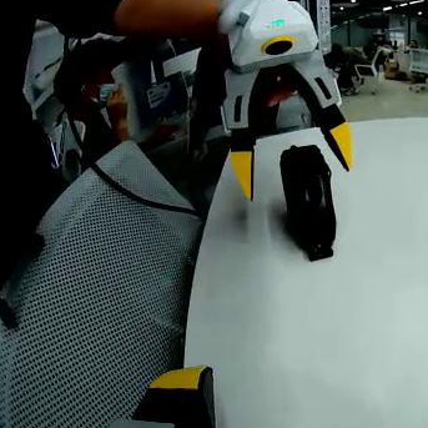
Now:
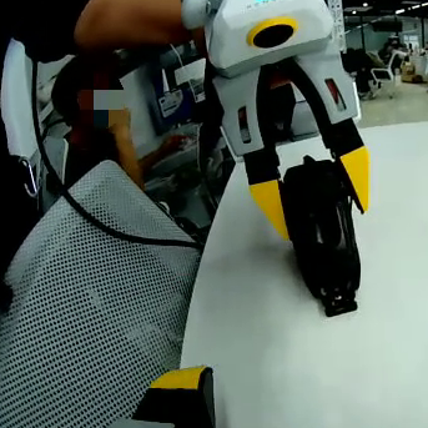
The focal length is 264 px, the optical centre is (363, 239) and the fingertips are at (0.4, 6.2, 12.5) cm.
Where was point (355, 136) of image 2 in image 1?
[339, 115]
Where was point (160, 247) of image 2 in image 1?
[170, 213]
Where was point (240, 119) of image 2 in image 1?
[236, 103]
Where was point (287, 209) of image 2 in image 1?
[285, 179]
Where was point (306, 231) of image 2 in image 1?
[298, 196]
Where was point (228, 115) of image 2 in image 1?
[229, 99]
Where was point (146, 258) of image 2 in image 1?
[158, 223]
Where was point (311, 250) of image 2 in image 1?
[300, 208]
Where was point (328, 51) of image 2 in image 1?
[316, 59]
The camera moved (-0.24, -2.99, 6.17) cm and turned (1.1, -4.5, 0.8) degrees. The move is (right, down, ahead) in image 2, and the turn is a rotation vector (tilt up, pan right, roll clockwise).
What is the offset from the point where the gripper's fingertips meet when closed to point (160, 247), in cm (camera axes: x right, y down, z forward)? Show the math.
Same point in image 1: (170, 213)
Lens distortion: too large to triangulate
Estimated depth ≈ 21.8 cm
Right of the camera ≈ -21.3 cm
Down from the camera ≈ 0.8 cm
From the fingertips = (right, down, depth) - fingertips = (-21.3, 0.8, 21.8) - (0.4, 6.2, 12.5) = (-21.7, -5.4, 9.3) cm
If I closed now, would that point be between the fingertips? no
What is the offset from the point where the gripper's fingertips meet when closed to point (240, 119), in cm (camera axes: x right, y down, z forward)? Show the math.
Same point in image 1: (236, 103)
Lens distortion: too large to triangulate
Estimated depth ≈ 15.7 cm
Right of the camera ≈ -8.6 cm
Down from the camera ≈ -8.5 cm
From the fingertips = (right, down, depth) - fingertips = (-8.6, -8.5, 15.7) - (0.4, 6.2, 12.5) = (-9.0, -14.7, 3.2) cm
If I closed now, would that point be between the fingertips? no
